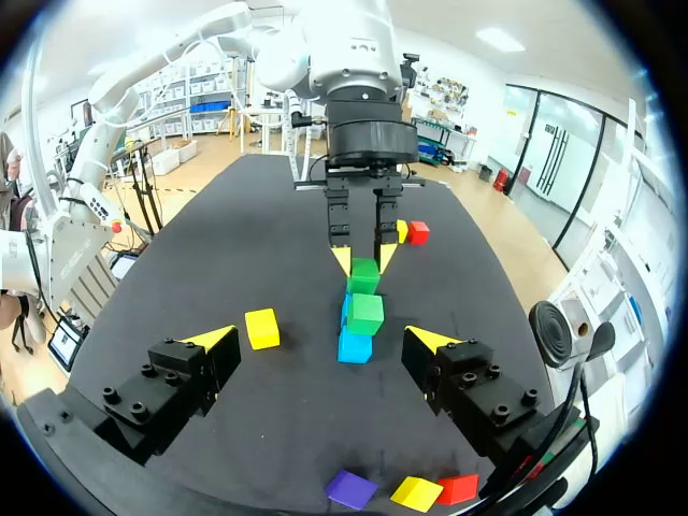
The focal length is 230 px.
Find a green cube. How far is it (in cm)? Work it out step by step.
Position in the image: (367, 314)
Edges: (347, 314), (383, 314)
Size in pixels = 383 - 347 = 36 px
Real size ≈ 3.4 cm
Depth = focal length × real size / size in pixels = 230 × 3.4 / 36 = 21.7 cm
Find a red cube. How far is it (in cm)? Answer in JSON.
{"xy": [419, 231], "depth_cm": 38.0}
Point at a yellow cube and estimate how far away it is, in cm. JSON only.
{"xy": [261, 321], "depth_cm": 21.0}
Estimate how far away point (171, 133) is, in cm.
352.3
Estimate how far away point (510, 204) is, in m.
2.945
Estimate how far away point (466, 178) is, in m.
3.388
